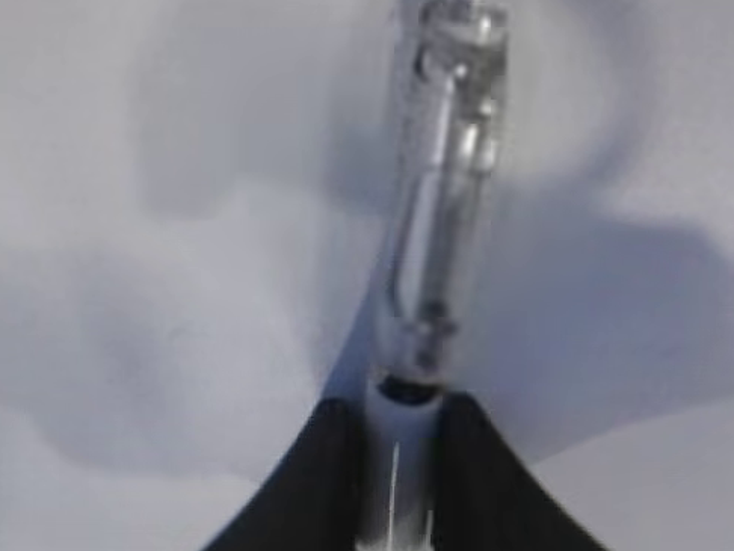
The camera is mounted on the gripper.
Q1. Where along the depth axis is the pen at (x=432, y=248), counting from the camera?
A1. approx. 10.2 cm

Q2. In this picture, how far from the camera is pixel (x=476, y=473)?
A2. approx. 9.1 cm

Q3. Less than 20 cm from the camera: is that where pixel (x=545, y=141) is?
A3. yep

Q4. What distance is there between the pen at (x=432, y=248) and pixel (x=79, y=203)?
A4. approx. 5.1 cm

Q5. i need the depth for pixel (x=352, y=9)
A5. approx. 9.5 cm

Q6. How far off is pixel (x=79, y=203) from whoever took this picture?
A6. approx. 10.9 cm

